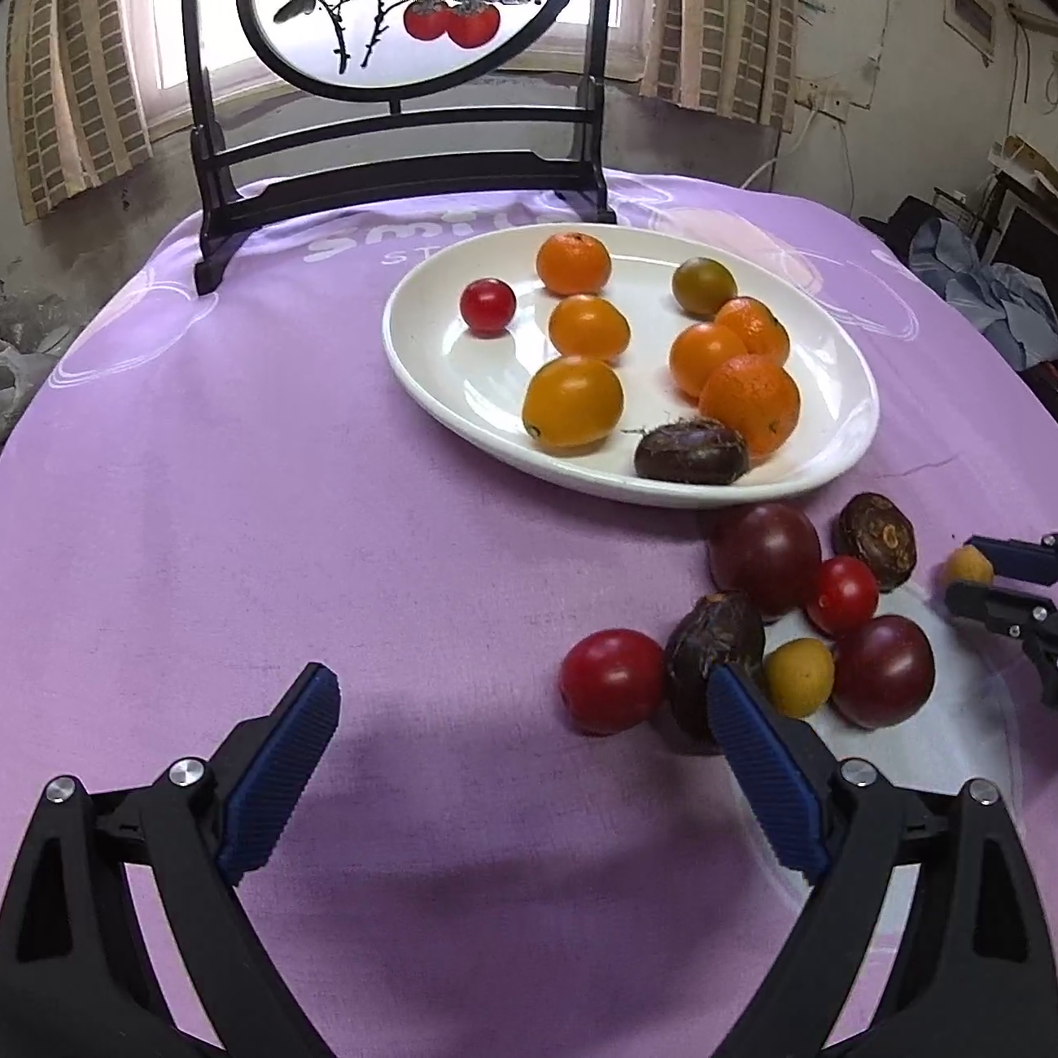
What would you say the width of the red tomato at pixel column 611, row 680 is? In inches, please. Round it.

Around 1 in, I'd say.

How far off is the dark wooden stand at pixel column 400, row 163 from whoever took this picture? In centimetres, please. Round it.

Looks like 34 cm.

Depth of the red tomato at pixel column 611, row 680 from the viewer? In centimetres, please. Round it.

Close to 13 cm.

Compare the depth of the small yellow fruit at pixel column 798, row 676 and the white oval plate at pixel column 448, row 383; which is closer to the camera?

Looks like the small yellow fruit.

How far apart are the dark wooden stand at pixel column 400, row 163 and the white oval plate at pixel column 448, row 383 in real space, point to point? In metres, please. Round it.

Around 0.30 m.

